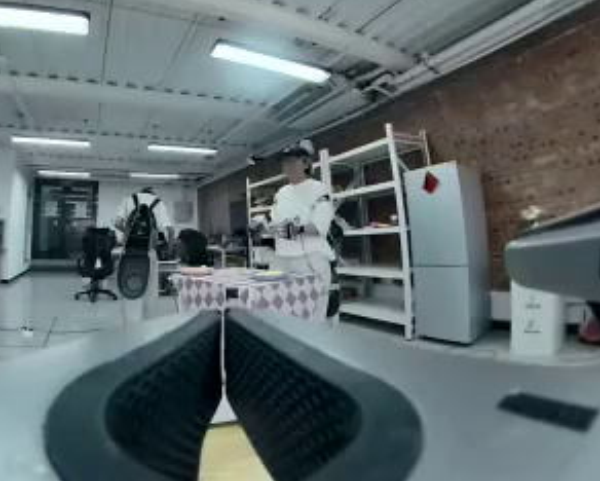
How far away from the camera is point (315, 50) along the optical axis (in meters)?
2.85

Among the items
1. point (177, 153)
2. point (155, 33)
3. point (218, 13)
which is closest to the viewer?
point (218, 13)

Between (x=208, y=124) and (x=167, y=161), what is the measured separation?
1.21 meters

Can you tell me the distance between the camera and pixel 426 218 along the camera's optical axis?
111.56 inches

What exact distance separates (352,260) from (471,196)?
183.5 cm

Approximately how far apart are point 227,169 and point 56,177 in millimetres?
3419

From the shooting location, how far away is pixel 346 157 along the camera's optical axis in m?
3.41

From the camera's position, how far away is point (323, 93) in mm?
3379

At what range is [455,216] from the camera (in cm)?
264.6

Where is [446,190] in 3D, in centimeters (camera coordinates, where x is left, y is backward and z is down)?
(-127.1, -265.3, -38.1)

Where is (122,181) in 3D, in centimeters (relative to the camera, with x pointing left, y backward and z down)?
(331.4, -511.1, -98.8)

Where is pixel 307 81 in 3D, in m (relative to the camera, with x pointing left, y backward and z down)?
(-0.155, -3.407, -1.871)

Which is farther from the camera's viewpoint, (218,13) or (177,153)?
(177,153)

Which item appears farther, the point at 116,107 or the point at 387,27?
the point at 116,107

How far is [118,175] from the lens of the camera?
4.87m

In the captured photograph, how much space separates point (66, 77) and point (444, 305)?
180.94 inches

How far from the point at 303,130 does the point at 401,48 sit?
2099mm

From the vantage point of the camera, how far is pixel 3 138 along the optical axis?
347.2 centimetres

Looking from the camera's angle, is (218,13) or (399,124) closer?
(218,13)

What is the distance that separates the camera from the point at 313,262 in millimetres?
2237

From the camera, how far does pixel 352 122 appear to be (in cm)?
405.0

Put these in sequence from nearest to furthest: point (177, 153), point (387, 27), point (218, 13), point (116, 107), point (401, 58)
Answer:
point (218, 13)
point (387, 27)
point (401, 58)
point (116, 107)
point (177, 153)

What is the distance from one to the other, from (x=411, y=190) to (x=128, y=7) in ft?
9.74
